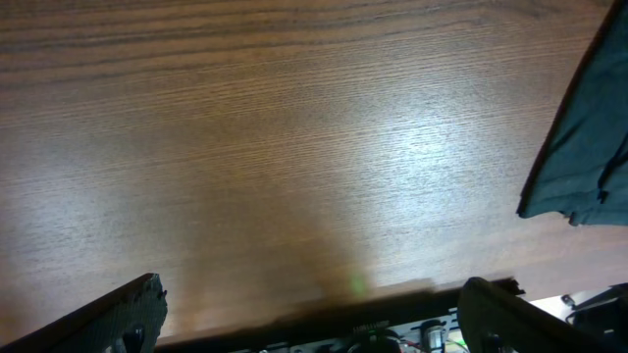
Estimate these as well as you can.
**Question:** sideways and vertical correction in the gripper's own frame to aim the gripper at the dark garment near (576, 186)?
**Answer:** 26.4 cm to the right / 7.0 cm down

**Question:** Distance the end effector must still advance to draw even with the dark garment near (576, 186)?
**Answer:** around 21.2 cm

